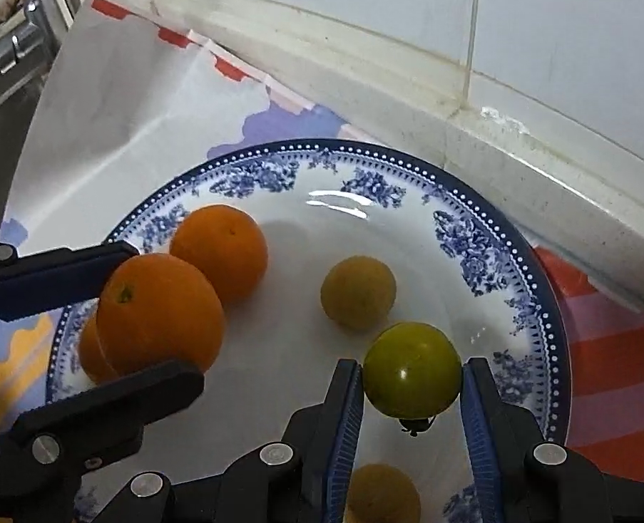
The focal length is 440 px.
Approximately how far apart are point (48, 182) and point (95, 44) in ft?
0.32

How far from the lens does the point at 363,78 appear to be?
0.19 meters

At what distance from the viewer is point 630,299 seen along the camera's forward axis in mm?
145

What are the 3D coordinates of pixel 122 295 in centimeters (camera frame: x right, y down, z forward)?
(-5.7, 0.9, 11.5)

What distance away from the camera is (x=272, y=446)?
8.3 cm

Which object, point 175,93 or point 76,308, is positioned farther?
point 175,93

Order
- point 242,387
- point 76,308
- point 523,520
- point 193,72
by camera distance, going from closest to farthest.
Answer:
point 523,520
point 242,387
point 76,308
point 193,72

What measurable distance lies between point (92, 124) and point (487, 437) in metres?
0.29

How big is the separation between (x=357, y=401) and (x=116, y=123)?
25.4 centimetres

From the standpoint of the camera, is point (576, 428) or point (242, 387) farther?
point (242, 387)

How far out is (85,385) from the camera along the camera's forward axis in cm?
16.9

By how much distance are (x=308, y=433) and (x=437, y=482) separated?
0.222 feet

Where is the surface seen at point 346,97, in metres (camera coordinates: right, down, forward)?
(0.010, -0.082, 0.211)

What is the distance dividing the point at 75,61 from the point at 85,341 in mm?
176

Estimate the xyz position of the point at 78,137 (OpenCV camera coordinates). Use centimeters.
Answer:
(-16.9, -8.1, 25.8)

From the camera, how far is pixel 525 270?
0.16m

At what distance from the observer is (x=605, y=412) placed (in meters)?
0.13

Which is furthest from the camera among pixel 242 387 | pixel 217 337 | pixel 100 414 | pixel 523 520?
pixel 242 387

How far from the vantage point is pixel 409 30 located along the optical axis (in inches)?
6.63

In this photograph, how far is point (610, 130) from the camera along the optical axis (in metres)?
0.12

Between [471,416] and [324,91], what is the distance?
182mm

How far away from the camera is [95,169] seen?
0.27m

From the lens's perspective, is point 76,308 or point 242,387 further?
point 76,308
